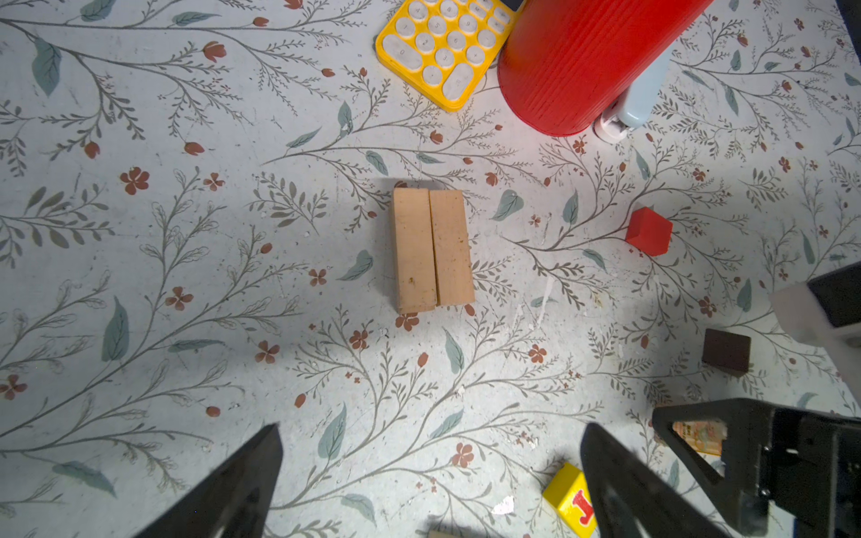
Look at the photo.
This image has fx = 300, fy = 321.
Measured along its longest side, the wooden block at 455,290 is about 74 mm.
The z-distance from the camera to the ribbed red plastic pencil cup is 205 mm.
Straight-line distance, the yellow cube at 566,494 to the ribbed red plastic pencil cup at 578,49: 281 mm.
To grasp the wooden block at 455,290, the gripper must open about 24 mm.
